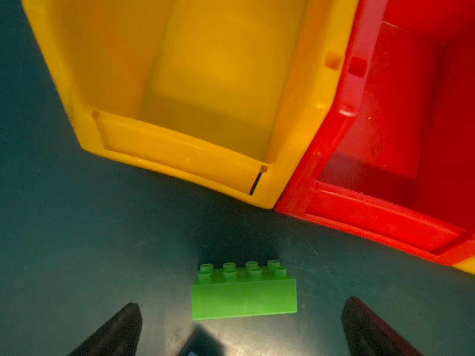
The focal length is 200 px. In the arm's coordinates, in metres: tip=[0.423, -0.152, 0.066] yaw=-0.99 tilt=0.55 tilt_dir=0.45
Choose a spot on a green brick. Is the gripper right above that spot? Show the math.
Green brick: at (231, 291)
Spot straight below the gripper: (234, 277)
Offset right in the image: about -0.002 m
Offset up in the image: about -0.006 m
Image right, in the arm's axes = (cos(yaw), sin(yaw)) = (cos(-0.99), sin(-0.99)) = (0.549, -0.836)
Image up, in the arm's axes = (-sin(yaw), cos(yaw)) = (0.836, 0.549)
Move = offset right * image right + offset up * image up = -0.002 * (0.549, -0.836) + (-0.006) * (0.836, 0.549) = (-0.006, -0.002) m
New position = tip + move = (0.423, -0.152) + (-0.006, -0.002) = (0.417, -0.154) m
Length of the move = sqrt((-0.006)^2 + (-0.002)^2) = 0.006 m
Lined up (within 0.02 m)? 0.006 < 0.02, so yes
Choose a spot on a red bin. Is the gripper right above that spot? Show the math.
Red bin: at (411, 173)
Spot straight below the gripper: (234, 277)
Offset right in the image: about 0.147 m
Offset up in the image: about 0.065 m
Image right, in the arm's axes = (cos(yaw), sin(yaw)) = (cos(-0.99), sin(-0.99)) = (0.549, -0.836)
Image up, in the arm's axes = (-sin(yaw), cos(yaw)) = (0.836, 0.549)
Move = offset right * image right + offset up * image up = 0.147 * (0.549, -0.836) + 0.065 * (0.836, 0.549) = (0.135, -0.087) m
New position = tip + move = (0.423, -0.152) + (0.135, -0.087) = (0.558, -0.239) m
Length of the move = sqrt(0.135^2 + (-0.087)^2) = 0.161 m
Lined up (within 0.02 m)? 0.161 >= 0.02, so no
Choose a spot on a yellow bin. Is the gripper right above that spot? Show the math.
Yellow bin: at (195, 87)
Spot straight below the gripper: (234, 277)
Offset right in the image: about -0.028 m
Offset up in the image: about 0.127 m
Image right, in the arm's axes = (cos(yaw), sin(yaw)) = (cos(-0.99), sin(-0.99)) = (0.549, -0.836)
Image up, in the arm's axes = (-sin(yaw), cos(yaw)) = (0.836, 0.549)
Move = offset right * image right + offset up * image up = -0.028 * (0.549, -0.836) + 0.127 * (0.836, 0.549) = (0.091, 0.093) m
New position = tip + move = (0.423, -0.152) + (0.091, 0.093) = (0.514, -0.059) m
Length of the move = sqrt(0.091^2 + 0.093^2) = 0.130 m
Lined up (within 0.02 m)? 0.130 >= 0.02, so no
